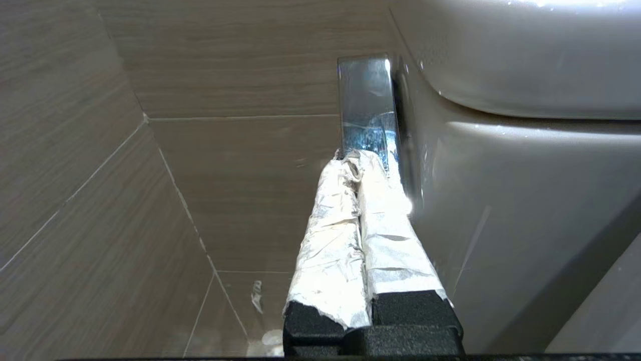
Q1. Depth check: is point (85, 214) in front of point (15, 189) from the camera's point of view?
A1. nope

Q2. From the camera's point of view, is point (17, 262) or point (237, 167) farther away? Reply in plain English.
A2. Comparing point (17, 262) and point (237, 167), the more distant object is point (237, 167).

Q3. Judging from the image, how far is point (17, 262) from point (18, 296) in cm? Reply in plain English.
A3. The segment joining point (17, 262) and point (18, 296) has a length of 3.2 centimetres.

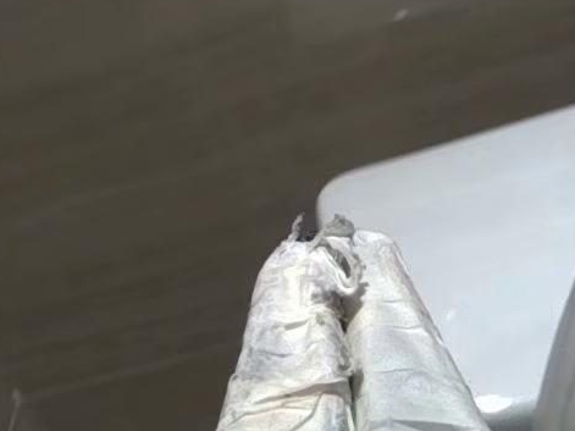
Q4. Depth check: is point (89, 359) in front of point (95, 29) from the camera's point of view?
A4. nope

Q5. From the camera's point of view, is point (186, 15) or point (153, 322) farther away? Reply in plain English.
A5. Comparing point (186, 15) and point (153, 322), the more distant object is point (153, 322).

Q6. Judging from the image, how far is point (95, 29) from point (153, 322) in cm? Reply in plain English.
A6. The segment joining point (95, 29) and point (153, 322) has a length of 21.0 centimetres.

